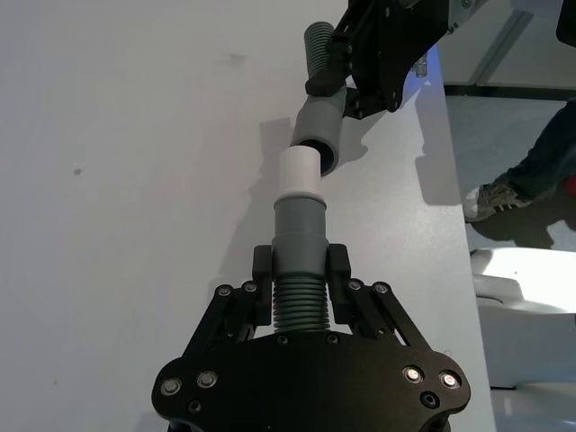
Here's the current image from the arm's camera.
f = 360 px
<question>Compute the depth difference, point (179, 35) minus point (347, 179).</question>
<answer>76 mm</answer>
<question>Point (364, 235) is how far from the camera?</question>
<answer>298 mm</answer>
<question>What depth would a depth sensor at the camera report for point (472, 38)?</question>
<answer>1134 mm</answer>
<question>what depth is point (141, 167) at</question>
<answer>309 mm</answer>
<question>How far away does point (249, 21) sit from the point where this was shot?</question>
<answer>408 mm</answer>
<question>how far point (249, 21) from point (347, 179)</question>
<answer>235 mm</answer>
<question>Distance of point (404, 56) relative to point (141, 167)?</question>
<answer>228 mm</answer>
